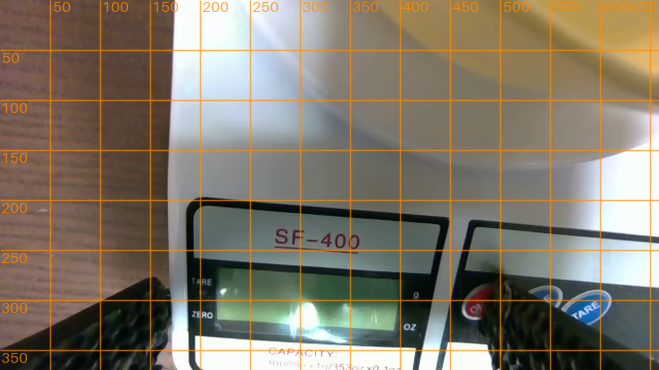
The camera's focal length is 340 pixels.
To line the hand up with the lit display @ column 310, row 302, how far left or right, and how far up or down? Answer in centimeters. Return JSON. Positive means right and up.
{"right_cm": -0.5, "up_cm": 0.2}

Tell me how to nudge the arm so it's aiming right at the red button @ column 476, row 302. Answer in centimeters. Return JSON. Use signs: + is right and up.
{"right_cm": 4.2, "up_cm": 0.0}

